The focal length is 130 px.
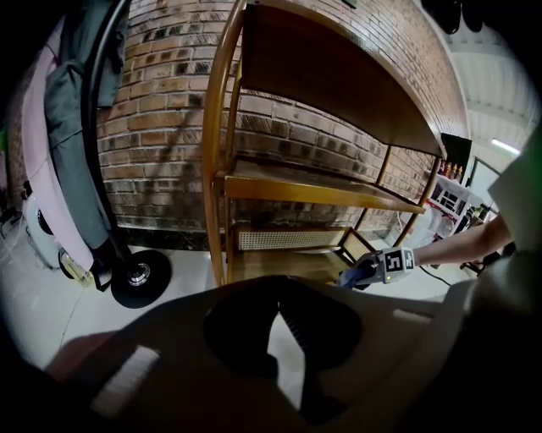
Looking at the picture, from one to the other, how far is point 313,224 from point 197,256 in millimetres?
611

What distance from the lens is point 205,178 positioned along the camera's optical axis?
5.55 inches

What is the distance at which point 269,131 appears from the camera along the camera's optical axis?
15.74 inches

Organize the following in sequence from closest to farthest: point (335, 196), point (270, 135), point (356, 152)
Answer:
point (335, 196)
point (270, 135)
point (356, 152)

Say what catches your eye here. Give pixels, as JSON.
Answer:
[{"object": "brick wall", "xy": [160, 128]}]

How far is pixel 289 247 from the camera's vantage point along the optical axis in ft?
2.041

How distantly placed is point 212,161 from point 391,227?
56.73 inches

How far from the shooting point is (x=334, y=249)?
72.7 centimetres

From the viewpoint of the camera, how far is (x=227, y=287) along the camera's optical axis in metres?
0.071

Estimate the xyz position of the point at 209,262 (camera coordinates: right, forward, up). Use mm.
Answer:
(-288, 532, -216)

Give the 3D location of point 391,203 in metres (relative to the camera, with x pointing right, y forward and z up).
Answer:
(0.238, 0.201, 0.024)

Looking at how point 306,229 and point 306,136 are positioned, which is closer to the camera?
point 306,136

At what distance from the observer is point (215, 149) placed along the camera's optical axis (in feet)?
0.420

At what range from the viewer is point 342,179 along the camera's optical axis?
1.544 ft

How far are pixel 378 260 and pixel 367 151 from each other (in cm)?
51.9

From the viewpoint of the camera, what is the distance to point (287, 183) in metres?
0.141

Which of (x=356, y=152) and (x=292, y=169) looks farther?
(x=356, y=152)

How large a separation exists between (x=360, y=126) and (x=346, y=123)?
0.290 feet
